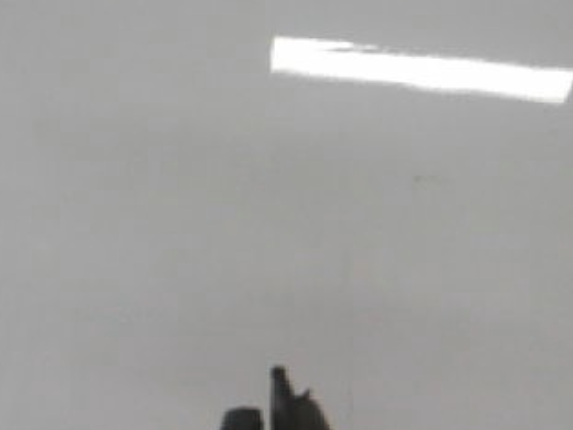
Q: What is the depth value of the spot at (350,257)?
A: 36.4 centimeters
Q: Give the depth of the spot at (55,279) relative to the camera.
A: 37.5 centimeters
Q: From this vantage point, how far off is the spot at (242,225)?
A: 36.6 centimeters
Q: The spot at (443,363) from the spot at (130,154), distance?
A: 15.4 centimeters
Q: Tell me the distance from the viewpoint to the spot at (443,363).
A: 36.5 centimeters
Q: How far does the camera sit from the spot at (17,359)?
A: 37.9 centimeters
